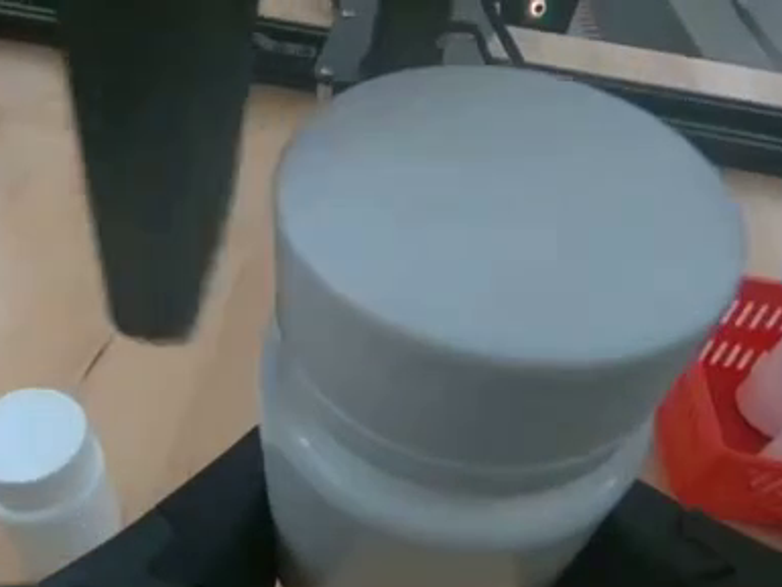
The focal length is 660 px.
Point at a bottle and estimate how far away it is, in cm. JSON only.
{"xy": [33, 447], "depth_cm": 20.2}
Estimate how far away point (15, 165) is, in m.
0.409
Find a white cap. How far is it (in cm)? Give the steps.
Pixel: (512, 226)
Edge pixels: (279, 266), (742, 266)
Size in pixels = 742 − 279 = 463 px
Real size ≈ 3.6 cm
Distance = focal length × real size ÷ size in pixels = 660 × 3.6 ÷ 463 = 5.1 cm
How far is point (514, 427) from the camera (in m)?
0.051
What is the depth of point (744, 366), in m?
0.338
